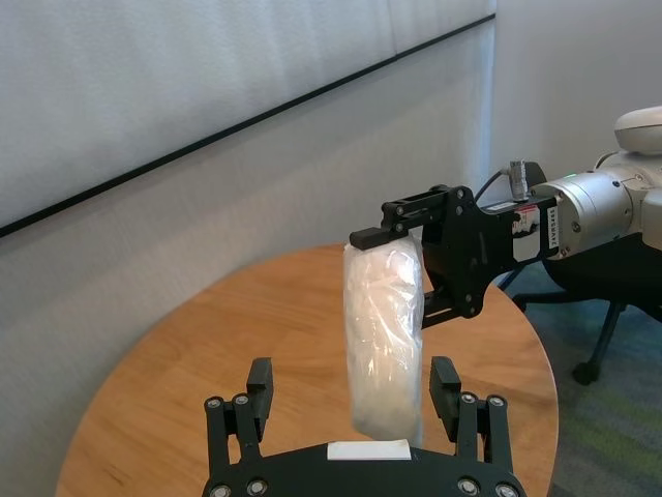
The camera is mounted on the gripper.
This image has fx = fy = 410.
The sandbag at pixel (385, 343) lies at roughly 19.2cm from the camera.
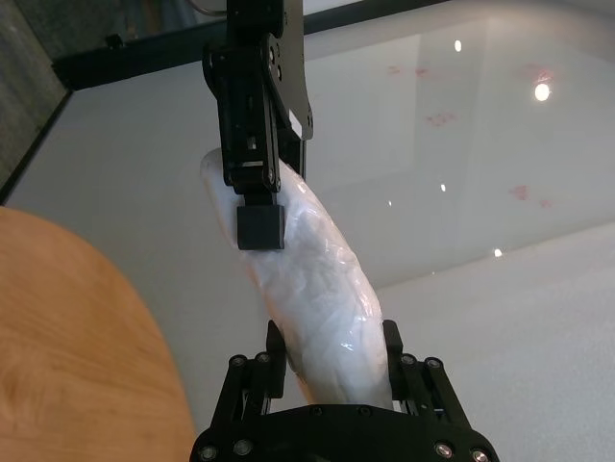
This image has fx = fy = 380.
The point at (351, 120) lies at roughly 132.5cm from the camera.
